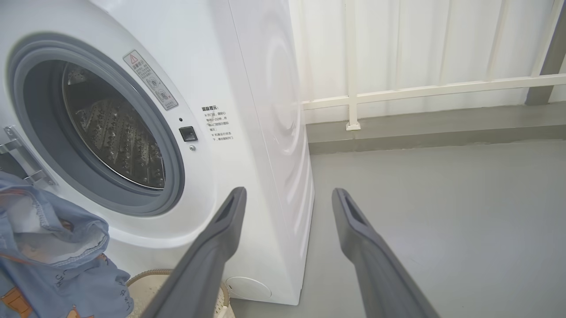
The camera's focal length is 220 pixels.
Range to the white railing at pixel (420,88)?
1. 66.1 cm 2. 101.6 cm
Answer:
2. 101.6 cm
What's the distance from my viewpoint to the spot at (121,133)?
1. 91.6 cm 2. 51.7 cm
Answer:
2. 51.7 cm
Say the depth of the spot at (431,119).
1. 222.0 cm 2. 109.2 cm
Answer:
2. 109.2 cm
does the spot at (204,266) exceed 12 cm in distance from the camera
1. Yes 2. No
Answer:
2. No
